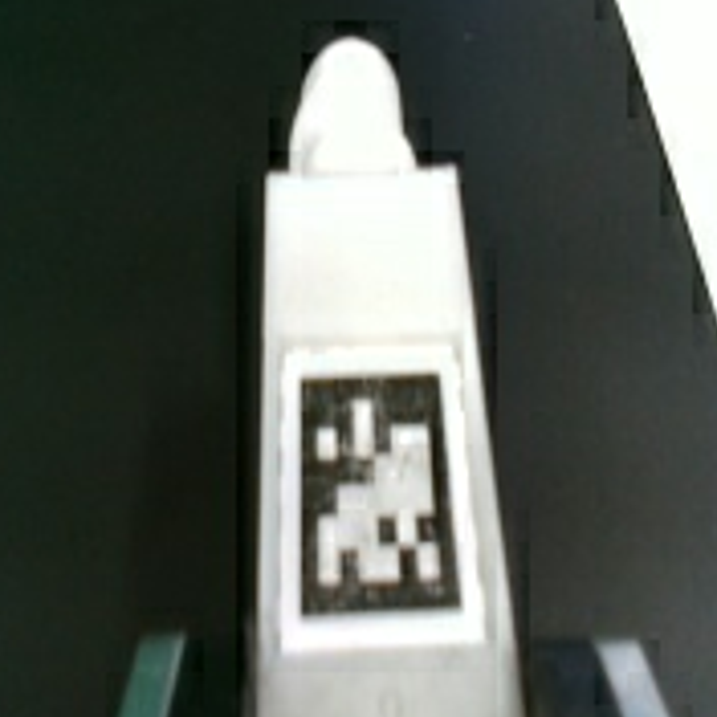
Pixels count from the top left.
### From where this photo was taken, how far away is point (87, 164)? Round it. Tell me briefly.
Depth: 0.14 m.

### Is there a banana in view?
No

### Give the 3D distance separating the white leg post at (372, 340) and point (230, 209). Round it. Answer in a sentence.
I'd say 0.07 m.

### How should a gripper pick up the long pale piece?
Grip it by its two long sides

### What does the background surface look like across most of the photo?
Dark, nearly black, and plain

